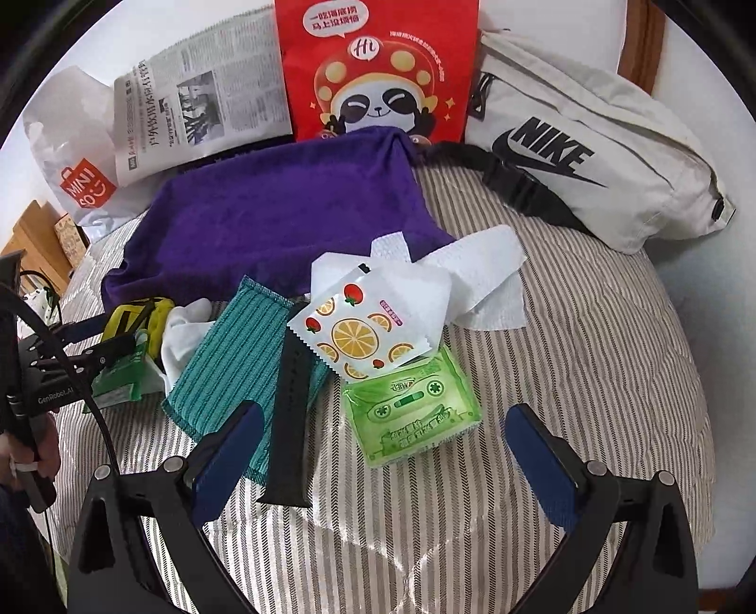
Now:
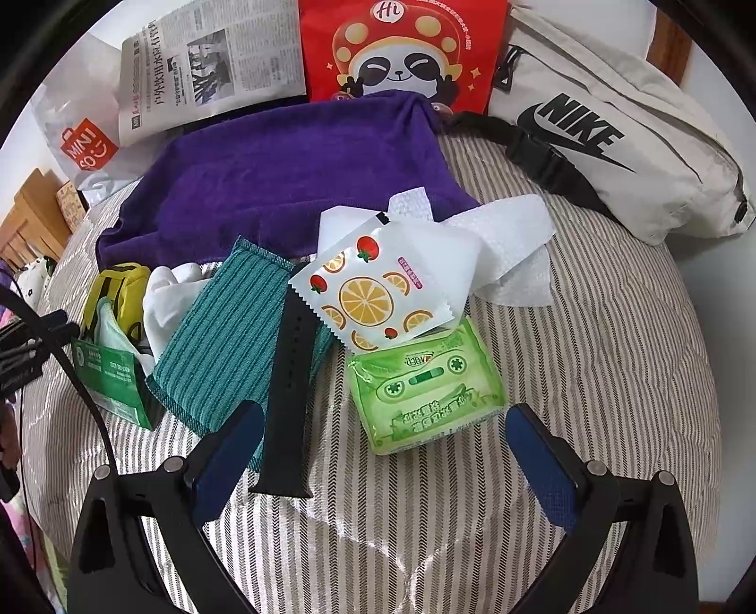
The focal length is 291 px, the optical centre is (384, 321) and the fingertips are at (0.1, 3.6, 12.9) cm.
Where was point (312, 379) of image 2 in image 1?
[311, 405]
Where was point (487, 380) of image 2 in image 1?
[463, 400]
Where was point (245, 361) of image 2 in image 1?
[253, 390]
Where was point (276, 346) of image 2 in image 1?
[278, 377]
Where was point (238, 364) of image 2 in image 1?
[247, 393]
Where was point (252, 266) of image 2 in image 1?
[257, 305]
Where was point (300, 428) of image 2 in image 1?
[301, 446]
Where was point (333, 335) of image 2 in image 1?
[329, 367]
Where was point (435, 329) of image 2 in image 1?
[416, 359]
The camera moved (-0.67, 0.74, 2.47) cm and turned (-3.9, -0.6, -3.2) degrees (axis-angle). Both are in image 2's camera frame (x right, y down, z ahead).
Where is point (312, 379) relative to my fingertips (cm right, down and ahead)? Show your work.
In image 1: (311, 405)
Lens distortion: small
With the camera's turn undone = (311, 405) rotated by (3.9, 0.6, 3.2) degrees = (311, 380)
Shift in x = 311 − 312 = -1 px, too small to triangulate
Depth by eye ≈ 16.3 cm
Right of the camera ≈ -4.2 cm
Down from the camera ≈ 3.4 cm
From the fingertips = (right, down, depth) − fingertips = (-4.2, 3.4, 16.3) − (0.1, 3.6, 12.9) = (-4.3, -0.2, 3.4) cm
Between the fingers? no
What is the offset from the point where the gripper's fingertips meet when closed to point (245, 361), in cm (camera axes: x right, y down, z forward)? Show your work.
In image 1: (253, 390)
Lens distortion: too large to triangulate
Depth by eye ≈ 14.8 cm
Right of the camera ≈ -7.7 cm
Down from the camera ≈ 2.2 cm
From the fingertips = (right, down, depth) − fingertips = (-7.7, 2.2, 14.8) − (0.1, 3.6, 12.9) = (-7.8, -1.4, 1.9) cm
Between the fingers? no
